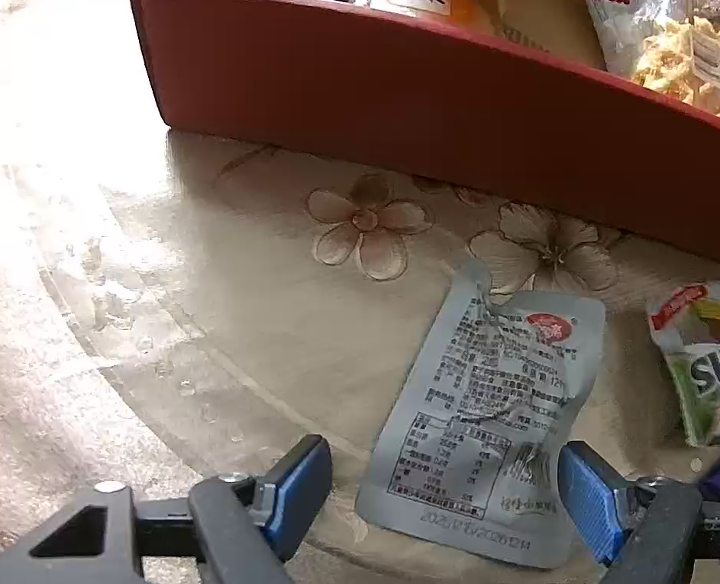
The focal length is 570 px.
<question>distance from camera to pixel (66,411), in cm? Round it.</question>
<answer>Pixel (66,411) sits about 16 centimeters away.</answer>
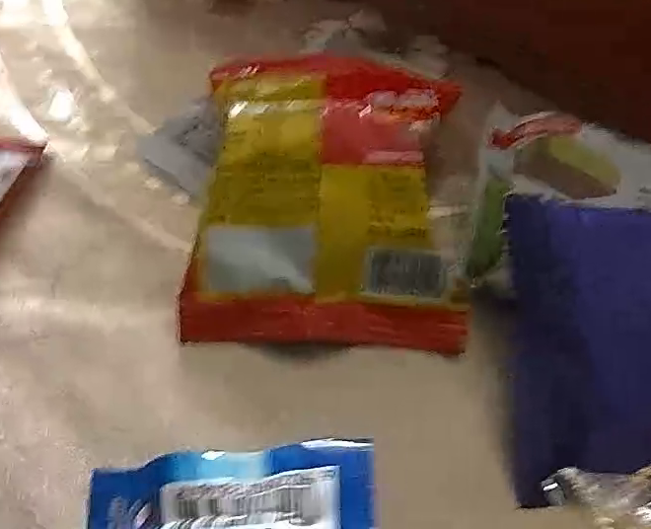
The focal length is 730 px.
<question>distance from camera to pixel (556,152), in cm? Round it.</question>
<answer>Pixel (556,152) sits about 20 centimeters away.</answer>
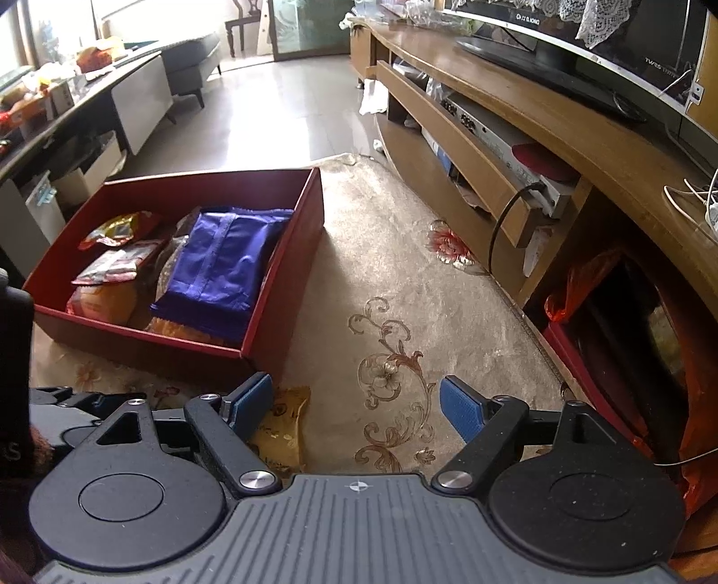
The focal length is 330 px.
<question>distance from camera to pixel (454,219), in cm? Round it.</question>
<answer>Pixel (454,219) sits about 57 centimeters away.</answer>
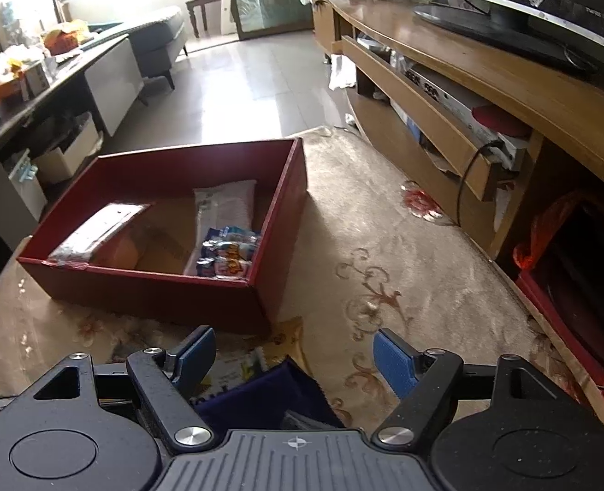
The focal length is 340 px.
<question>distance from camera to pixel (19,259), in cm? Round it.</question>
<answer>Pixel (19,259) sits about 27 centimeters away.</answer>
